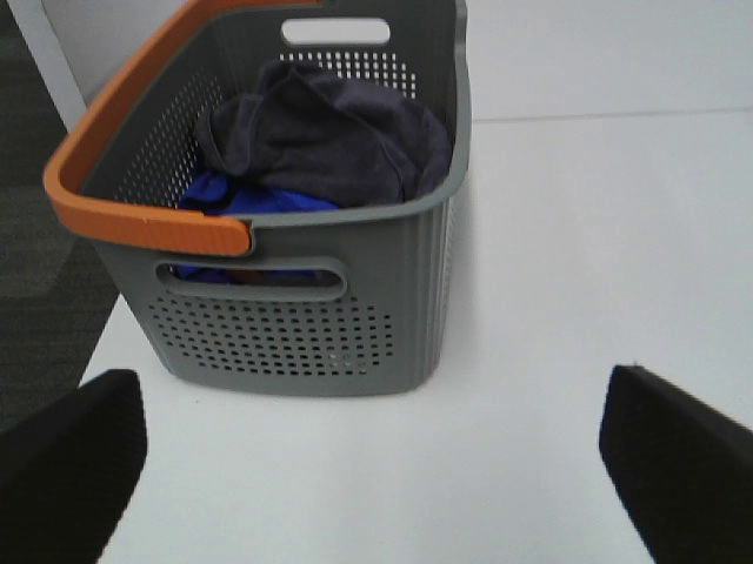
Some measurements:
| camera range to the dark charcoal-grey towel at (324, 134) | 0.530 metres |
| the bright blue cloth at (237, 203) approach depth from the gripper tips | 0.415 metres |
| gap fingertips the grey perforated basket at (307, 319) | 0.265 metres |
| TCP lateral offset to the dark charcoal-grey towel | 0.040 metres left |
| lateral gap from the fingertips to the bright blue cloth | 0.120 metres left |
